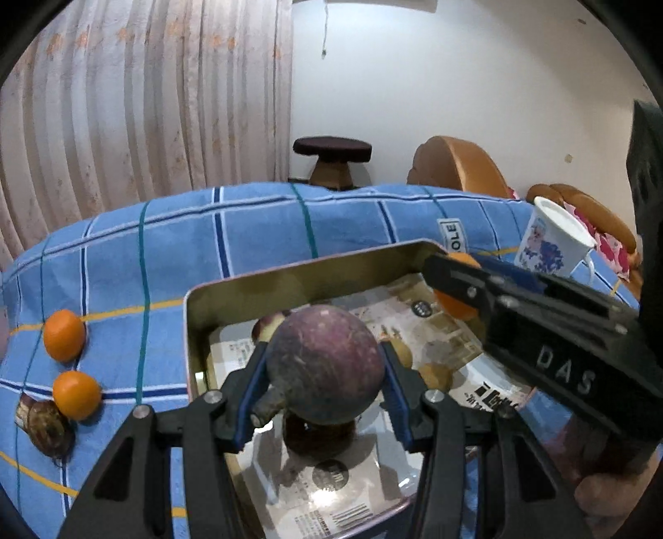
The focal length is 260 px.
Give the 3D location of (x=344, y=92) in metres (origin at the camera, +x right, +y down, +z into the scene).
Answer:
(0.183, -1.700, 1.787)

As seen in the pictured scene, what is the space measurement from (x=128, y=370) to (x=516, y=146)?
292.3 centimetres

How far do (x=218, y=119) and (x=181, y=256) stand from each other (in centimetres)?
145.4

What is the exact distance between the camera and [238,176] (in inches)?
62.20

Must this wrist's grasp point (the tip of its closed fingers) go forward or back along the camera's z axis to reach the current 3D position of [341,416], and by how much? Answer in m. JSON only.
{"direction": "back", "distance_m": 0.044}

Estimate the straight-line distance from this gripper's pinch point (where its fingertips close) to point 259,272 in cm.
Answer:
6.4

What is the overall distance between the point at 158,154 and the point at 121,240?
1.077m

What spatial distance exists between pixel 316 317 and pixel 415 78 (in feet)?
8.063

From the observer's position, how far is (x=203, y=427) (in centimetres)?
6.0

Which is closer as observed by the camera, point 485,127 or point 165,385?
point 165,385

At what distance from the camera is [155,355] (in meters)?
0.150

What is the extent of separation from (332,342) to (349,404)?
24 mm

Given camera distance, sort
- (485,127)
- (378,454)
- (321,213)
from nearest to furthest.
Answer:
(378,454) → (321,213) → (485,127)

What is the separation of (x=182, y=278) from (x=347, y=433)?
17.3cm

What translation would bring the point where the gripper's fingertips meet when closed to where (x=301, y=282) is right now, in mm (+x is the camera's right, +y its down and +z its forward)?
(-16, -35, 48)

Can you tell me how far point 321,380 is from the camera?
83 mm

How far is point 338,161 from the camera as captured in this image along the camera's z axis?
1737 mm

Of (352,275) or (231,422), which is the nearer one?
(231,422)

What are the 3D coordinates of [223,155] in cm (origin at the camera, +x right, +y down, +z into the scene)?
(-62.0, -78.9, 133.6)

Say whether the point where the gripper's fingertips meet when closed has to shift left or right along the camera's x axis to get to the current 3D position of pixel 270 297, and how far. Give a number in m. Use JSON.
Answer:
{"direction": "left", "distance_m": 0.037}

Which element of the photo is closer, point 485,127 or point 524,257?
point 524,257

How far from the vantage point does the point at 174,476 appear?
9.1 centimetres

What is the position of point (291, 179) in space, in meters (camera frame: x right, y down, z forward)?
(-0.332, -1.034, 2.367)

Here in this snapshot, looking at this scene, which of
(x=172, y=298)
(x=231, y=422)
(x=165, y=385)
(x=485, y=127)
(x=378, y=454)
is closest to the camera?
(x=231, y=422)

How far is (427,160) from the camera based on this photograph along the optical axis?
141.0cm

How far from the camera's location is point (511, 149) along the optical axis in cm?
172.9

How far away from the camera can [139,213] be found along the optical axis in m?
0.193
